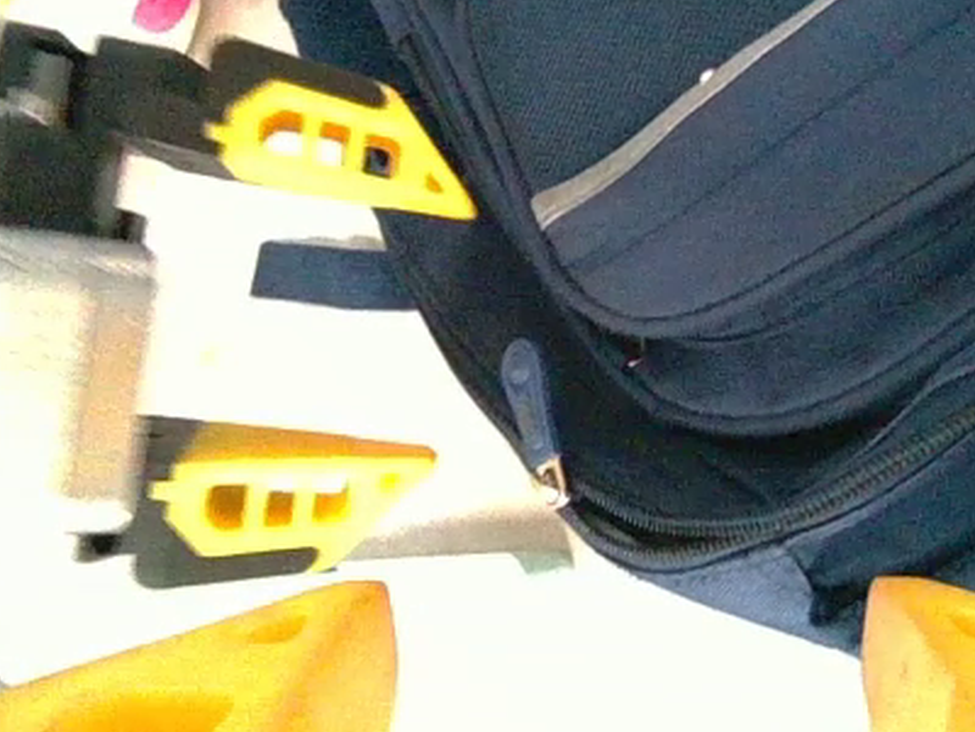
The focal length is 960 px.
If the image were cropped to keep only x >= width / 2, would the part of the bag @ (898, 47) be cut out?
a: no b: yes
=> a: no
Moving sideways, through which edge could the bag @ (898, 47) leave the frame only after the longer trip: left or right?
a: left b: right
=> a: left
